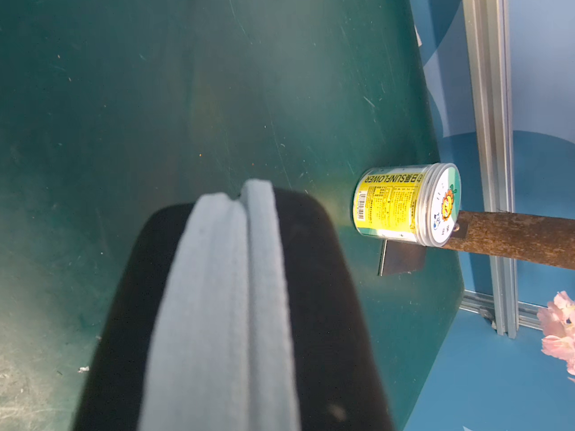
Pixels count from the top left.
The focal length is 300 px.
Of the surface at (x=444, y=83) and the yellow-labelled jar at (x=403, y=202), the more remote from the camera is the surface at (x=444, y=83).
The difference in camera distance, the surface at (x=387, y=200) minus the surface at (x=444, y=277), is -304mm.
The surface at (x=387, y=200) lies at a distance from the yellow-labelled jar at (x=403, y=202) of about 16mm.
